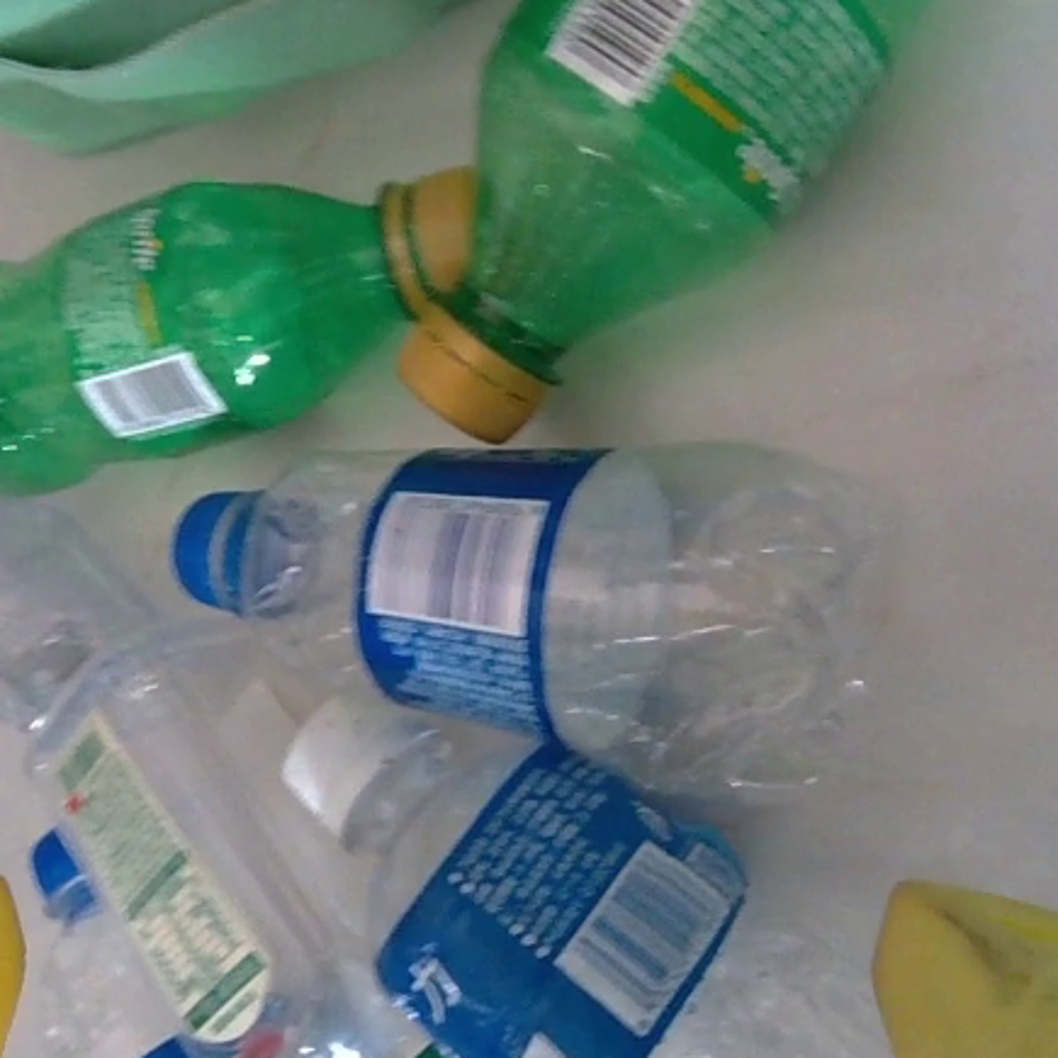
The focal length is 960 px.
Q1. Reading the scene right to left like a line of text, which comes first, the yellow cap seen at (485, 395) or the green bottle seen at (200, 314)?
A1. the yellow cap

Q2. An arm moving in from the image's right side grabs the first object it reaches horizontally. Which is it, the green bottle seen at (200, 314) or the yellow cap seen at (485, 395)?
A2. the yellow cap

